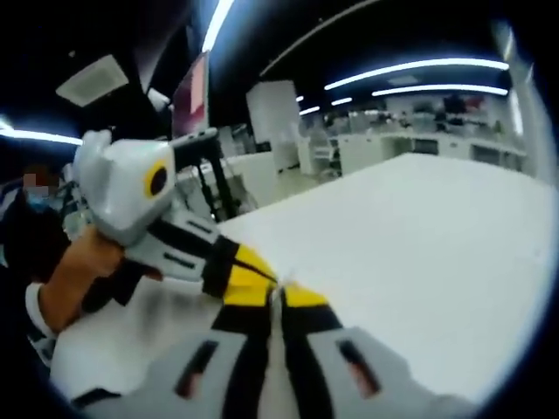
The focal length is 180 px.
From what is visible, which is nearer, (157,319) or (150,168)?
(150,168)

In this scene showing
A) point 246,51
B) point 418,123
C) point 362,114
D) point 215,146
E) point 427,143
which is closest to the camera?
point 215,146

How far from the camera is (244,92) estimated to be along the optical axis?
4377 mm

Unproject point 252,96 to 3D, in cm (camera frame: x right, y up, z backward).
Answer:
(-62.9, 281.8, -405.7)

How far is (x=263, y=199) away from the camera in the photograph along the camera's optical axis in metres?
1.858

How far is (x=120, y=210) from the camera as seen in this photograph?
8.6cm

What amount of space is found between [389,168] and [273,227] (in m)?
0.412

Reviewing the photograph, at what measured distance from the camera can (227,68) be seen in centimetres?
308.2

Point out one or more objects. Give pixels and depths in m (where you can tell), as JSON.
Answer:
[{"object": "monitor stand", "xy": [224, 188], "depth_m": 0.602}, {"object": "sachet", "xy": [289, 281]}]

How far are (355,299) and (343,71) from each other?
16.391ft

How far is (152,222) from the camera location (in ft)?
0.418

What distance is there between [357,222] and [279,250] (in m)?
0.117

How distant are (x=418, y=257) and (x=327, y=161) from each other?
3183mm

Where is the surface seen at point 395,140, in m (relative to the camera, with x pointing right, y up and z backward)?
(1.575, 0.875, -1.965)

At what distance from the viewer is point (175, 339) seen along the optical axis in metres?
0.111

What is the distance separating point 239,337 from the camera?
5.5 cm

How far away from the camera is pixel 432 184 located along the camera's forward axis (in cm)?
28.7
